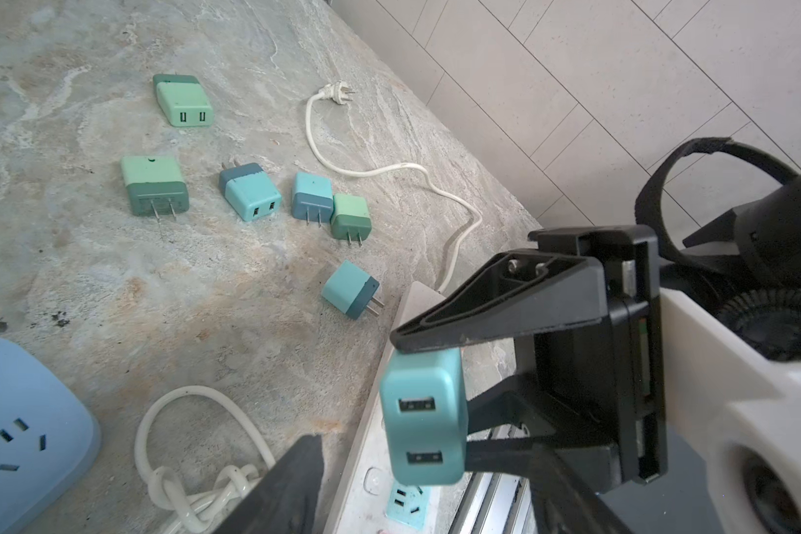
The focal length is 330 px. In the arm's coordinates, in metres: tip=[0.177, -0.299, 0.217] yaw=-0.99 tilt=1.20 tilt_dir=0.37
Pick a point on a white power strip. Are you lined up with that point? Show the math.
White power strip: at (358, 518)
Going straight down, the gripper lands at: (282, 511)
Error right in the image ≈ 0.047 m
Error up in the image ≈ -0.005 m
Image right, in the arm's axes = (cos(yaw), sin(yaw)) = (cos(-0.99), sin(-0.99)) = (0.549, -0.836)
Image up, in the arm's axes = (-sin(yaw), cos(yaw)) = (0.836, 0.549)
Move = error right · image right + error up · image up = 0.047 · (0.549, -0.836) + (-0.005) · (0.836, 0.549) = (0.022, -0.042) m
New position = tip + move = (0.177, -0.299) + (0.022, -0.042) = (0.199, -0.341) m
Distance to move = √(0.022² + (-0.042)²) = 0.047 m
Lined up (within 0.02 m)? 0.047 ≥ 0.02, so no
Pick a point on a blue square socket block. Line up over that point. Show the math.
Blue square socket block: at (423, 396)
Going straight down, the gripper lands at: (282, 511)
Error right in the image ≈ 0.004 m
Error up in the image ≈ 0.018 m
Image right, in the arm's axes = (cos(yaw), sin(yaw)) = (cos(-0.99), sin(-0.99)) = (0.549, -0.836)
Image up, in the arm's axes = (-sin(yaw), cos(yaw)) = (0.836, 0.549)
Move = error right · image right + error up · image up = 0.004 · (0.549, -0.836) + 0.018 · (0.836, 0.549) = (0.017, 0.007) m
New position = tip + move = (0.177, -0.299) + (0.017, 0.007) = (0.194, -0.292) m
Distance to move = √(0.017² + 0.007²) = 0.018 m
Already lined up (within 0.02 m)? 0.018 < 0.02, so yes
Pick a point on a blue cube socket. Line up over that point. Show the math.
Blue cube socket: at (250, 192)
Going straight down, the gripper lands at: (282, 511)
Error right in the image ≈ -0.097 m
Error up in the image ≈ 0.239 m
Image right, in the arm's axes = (cos(yaw), sin(yaw)) = (cos(-0.99), sin(-0.99)) = (0.549, -0.836)
Image up, in the arm's axes = (-sin(yaw), cos(yaw)) = (0.836, 0.549)
Move = error right · image right + error up · image up = -0.097 · (0.549, -0.836) + 0.239 · (0.836, 0.549) = (0.147, 0.212) m
New position = tip + move = (0.177, -0.299) + (0.147, 0.212) = (0.324, -0.087) m
Distance to move = √(0.147² + 0.212²) = 0.258 m
Already lined up (within 0.02 m)? 0.258 ≥ 0.02, so no
